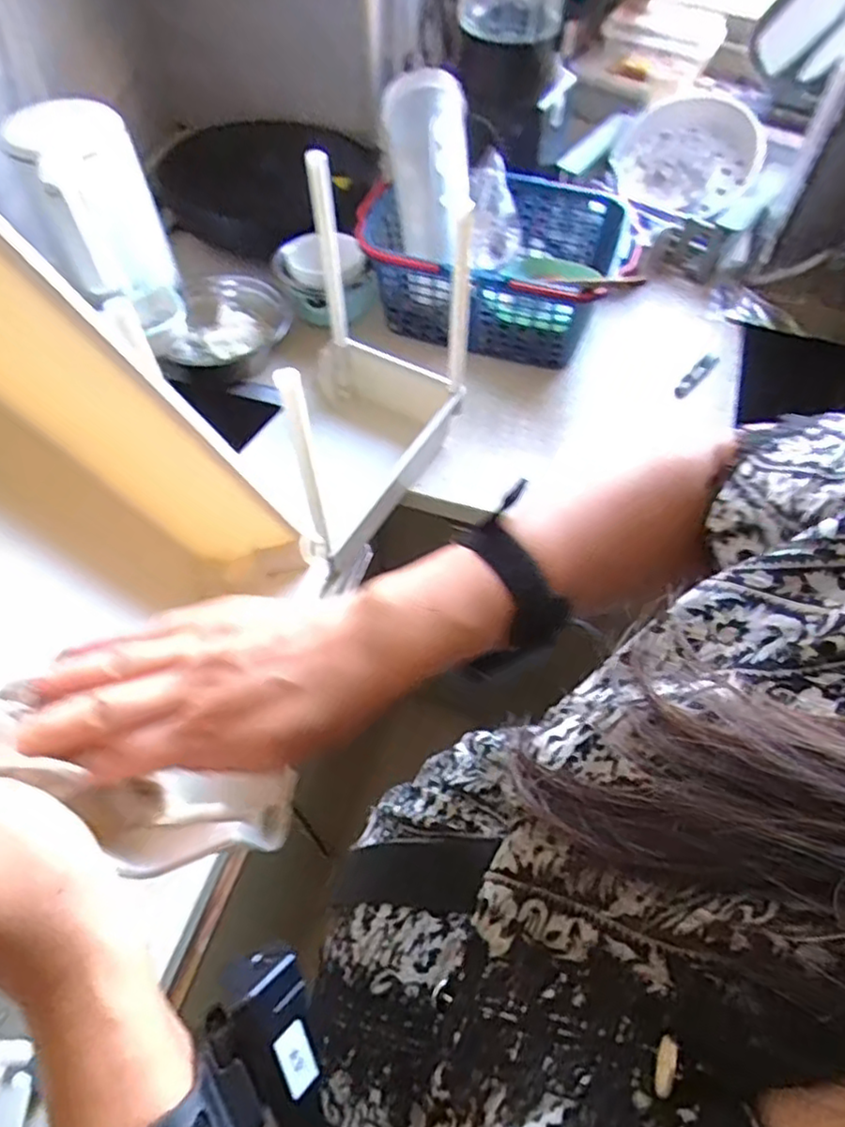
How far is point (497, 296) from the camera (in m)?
0.838
